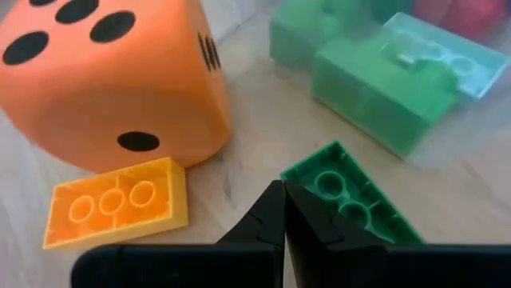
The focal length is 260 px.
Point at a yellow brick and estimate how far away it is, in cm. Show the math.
Location: (116, 203)
Endpoints: (48, 221), (186, 189)
Size in the image = √((186 - 48)² + (221 - 189)²) = 142 px
Actual size ≈ 6.7 cm
Distance = focal length · actual size / size in the image = 260 · 6.7 / 142 = 12.3 cm
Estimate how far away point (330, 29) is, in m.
0.142
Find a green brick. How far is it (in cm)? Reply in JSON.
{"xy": [351, 201], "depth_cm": 11.1}
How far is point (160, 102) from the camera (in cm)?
9.8
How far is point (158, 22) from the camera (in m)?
0.090
